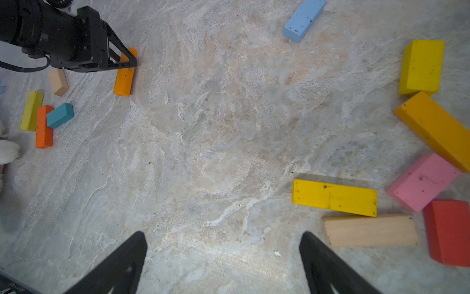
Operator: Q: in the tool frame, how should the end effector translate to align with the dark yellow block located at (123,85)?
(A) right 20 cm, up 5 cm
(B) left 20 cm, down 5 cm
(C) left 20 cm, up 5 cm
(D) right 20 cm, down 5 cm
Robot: C
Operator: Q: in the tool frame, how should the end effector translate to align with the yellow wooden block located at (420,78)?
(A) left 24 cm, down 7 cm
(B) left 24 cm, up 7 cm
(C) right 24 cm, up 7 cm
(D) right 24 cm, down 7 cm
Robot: C
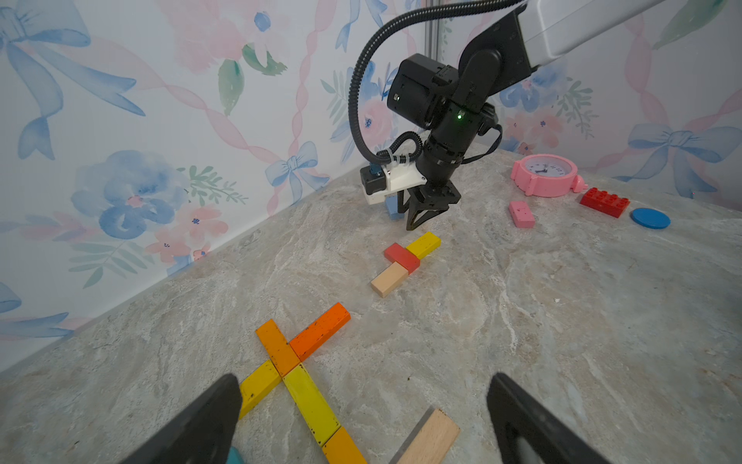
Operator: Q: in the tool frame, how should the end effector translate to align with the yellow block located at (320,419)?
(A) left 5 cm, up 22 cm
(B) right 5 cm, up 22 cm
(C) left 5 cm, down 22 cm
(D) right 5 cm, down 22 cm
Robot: C
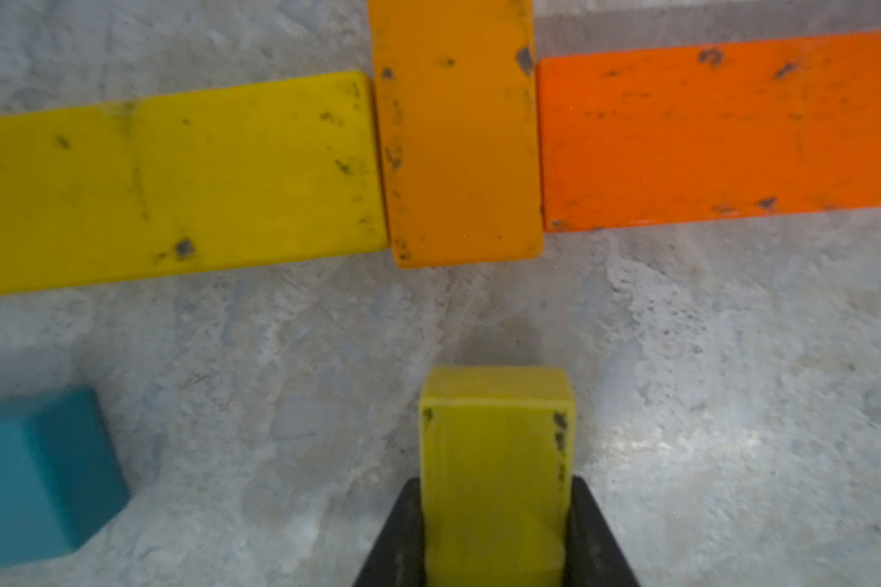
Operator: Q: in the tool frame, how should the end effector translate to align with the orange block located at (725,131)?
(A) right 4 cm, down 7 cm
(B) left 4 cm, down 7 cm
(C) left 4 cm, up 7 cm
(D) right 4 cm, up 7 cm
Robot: D
